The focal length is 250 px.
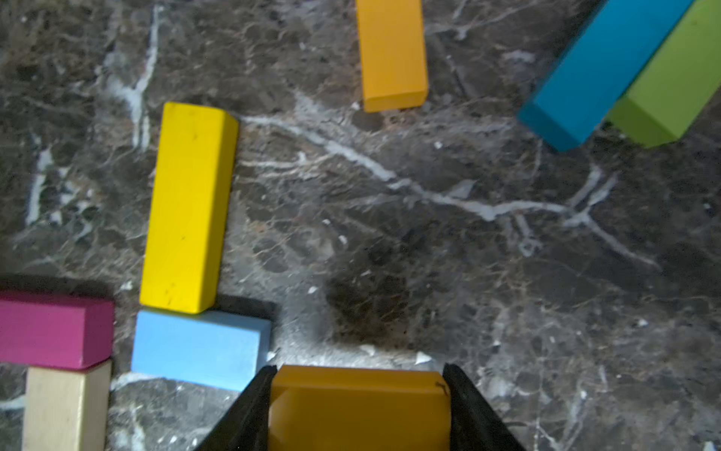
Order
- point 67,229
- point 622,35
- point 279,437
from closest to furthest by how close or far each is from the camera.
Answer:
1. point 279,437
2. point 622,35
3. point 67,229

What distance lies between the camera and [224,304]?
0.14m

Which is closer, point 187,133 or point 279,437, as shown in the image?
point 279,437

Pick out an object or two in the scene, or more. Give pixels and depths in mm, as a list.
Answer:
- amber block [358,405]: 81 mm

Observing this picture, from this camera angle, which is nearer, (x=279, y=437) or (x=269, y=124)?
(x=279, y=437)

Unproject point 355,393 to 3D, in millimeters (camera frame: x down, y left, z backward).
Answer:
(48, 1, -81)

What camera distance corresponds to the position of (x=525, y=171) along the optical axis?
12.8cm

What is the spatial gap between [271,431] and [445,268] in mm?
98

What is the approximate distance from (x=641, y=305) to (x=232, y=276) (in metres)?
0.21

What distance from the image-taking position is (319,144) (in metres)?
0.13

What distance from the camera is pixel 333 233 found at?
132mm

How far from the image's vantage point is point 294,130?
0.13m

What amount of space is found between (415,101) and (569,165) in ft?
0.28

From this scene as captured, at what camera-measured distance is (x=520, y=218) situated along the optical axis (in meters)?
0.13

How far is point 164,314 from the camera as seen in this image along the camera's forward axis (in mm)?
122

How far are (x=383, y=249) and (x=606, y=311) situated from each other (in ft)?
0.38

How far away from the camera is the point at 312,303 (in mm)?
133

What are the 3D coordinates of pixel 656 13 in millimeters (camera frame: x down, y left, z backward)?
(-89, -132, -111)
